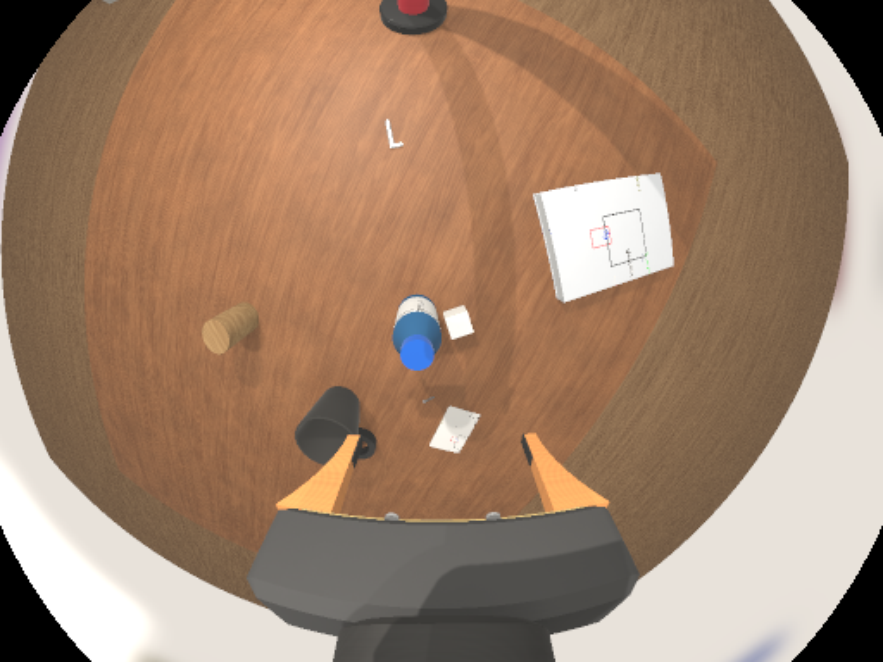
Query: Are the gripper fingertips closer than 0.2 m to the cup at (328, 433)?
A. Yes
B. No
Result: B
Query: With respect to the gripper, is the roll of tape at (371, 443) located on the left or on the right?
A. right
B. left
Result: B
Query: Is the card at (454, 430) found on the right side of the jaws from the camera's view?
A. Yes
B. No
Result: A
